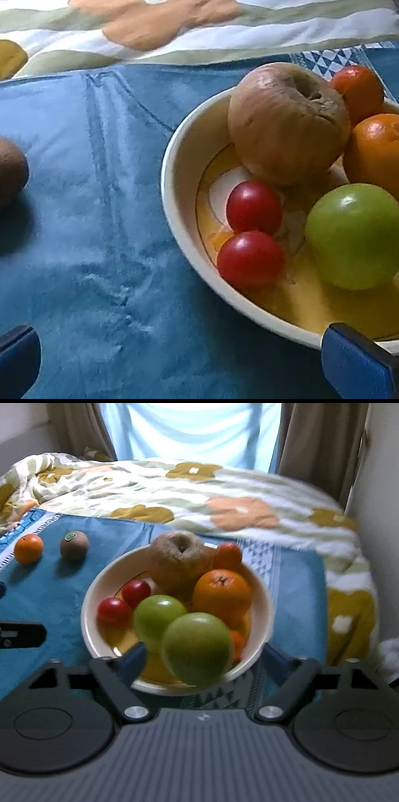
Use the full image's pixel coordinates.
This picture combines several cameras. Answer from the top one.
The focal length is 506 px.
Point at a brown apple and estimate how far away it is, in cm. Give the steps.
Pixel: (288, 125)
Edges: (236, 86), (334, 163)
Size in the image = √((334 − 236)² + (163 − 86)²) = 125 px
Physical size ≈ 7.0 cm
Depth = focal length × physical size / size in the image = 506 × 7.0 / 125 = 28.3 cm
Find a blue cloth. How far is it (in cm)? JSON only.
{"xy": [81, 250], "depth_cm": 27.7}
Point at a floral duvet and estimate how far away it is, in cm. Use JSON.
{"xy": [122, 0], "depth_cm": 82.2}
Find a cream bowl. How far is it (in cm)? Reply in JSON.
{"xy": [183, 156], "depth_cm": 28.8}
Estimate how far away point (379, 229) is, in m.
0.231
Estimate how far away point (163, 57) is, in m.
0.744
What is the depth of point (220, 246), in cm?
27.4
